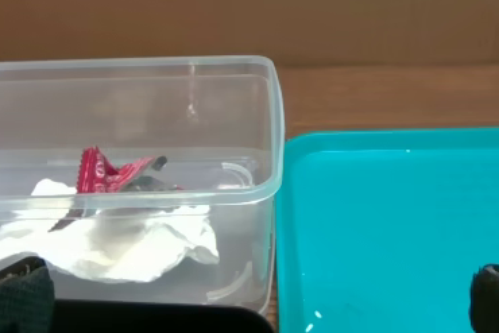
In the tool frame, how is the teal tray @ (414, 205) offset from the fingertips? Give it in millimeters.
123 millimetres right; 143 millimetres down; 223 millimetres forward
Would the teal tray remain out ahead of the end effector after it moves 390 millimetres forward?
no
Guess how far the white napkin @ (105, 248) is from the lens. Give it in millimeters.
approx. 272 millimetres
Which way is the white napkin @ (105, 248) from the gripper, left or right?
left
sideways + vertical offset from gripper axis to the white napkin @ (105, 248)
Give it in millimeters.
99 millimetres left; 116 millimetres down
